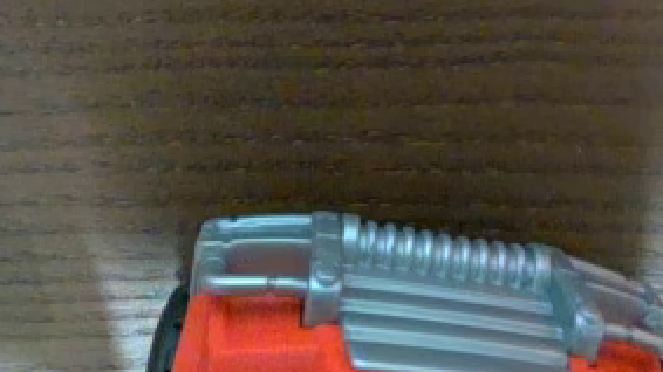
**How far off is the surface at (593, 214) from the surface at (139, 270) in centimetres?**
Approx. 6.5 cm.

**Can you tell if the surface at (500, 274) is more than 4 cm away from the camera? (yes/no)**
Yes.

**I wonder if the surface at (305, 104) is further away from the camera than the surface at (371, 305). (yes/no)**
Yes.

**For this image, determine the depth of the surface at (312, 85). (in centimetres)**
Approx. 10.2 cm.

